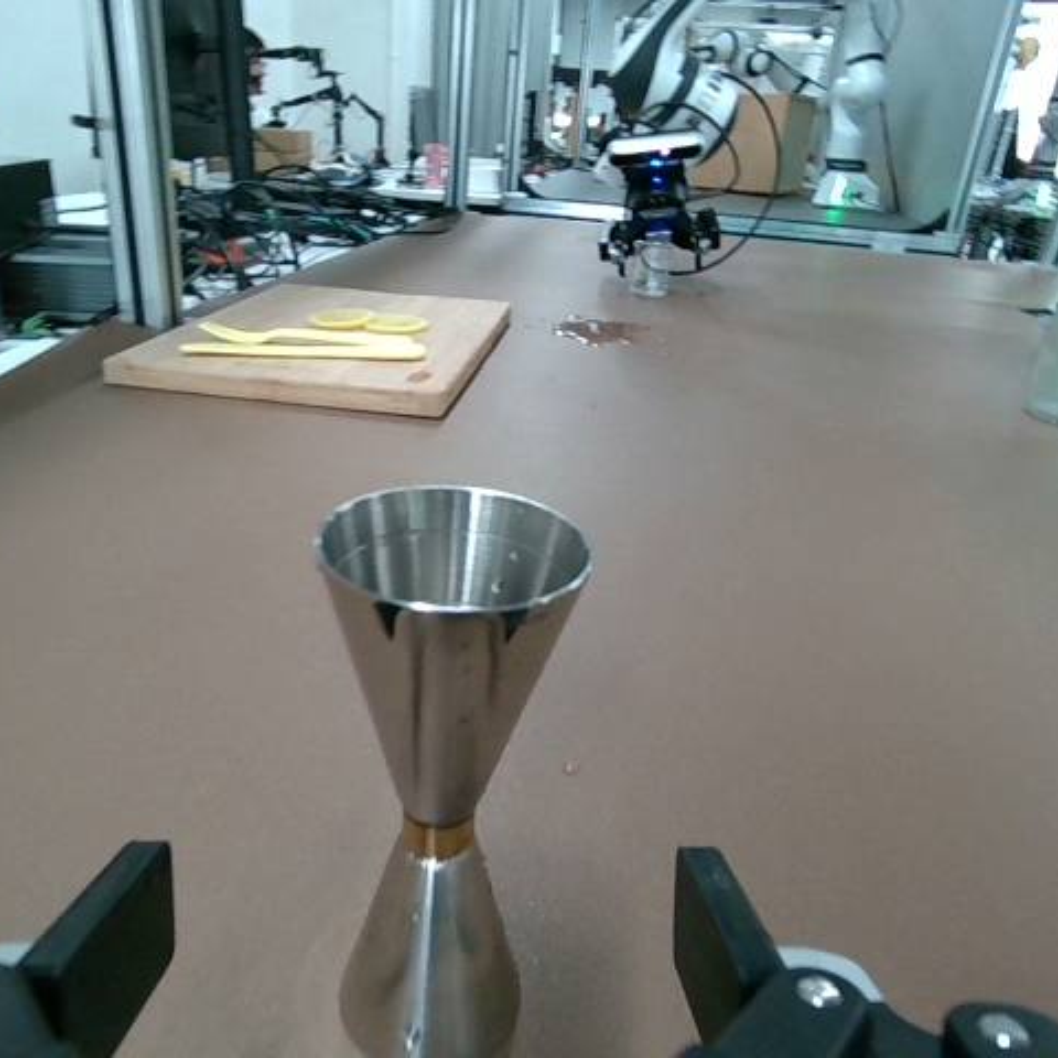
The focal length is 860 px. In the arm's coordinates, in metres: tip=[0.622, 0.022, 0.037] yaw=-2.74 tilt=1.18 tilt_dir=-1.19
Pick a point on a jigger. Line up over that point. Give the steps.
Jigger: pixel (452, 583)
Where the gripper would land: (427, 861)
Error right in the picture ~ 0.003 m
Error up in the picture ~ 0.023 m
Picture right, in the arm's axes = (cos(yaw), sin(yaw)) = (cos(-2.74), sin(-2.74)) = (-0.920, -0.391)
Picture up, in the arm's axes = (-sin(yaw), cos(yaw)) = (0.391, -0.920)
Move = error right * picture right + error up * picture up = 0.003 * (-0.920, -0.391) + 0.023 * (0.391, -0.920) = (0.006, -0.022) m
Target = tip + move = (0.622, 0.022) + (0.006, -0.022) = (0.628, 0.000) m
Length of the move = sqrt(0.006**2 + (-0.022)**2) = 0.023 m
Lined up to begin with (within 0.02 m)? 0.023 >= 0.02, so no
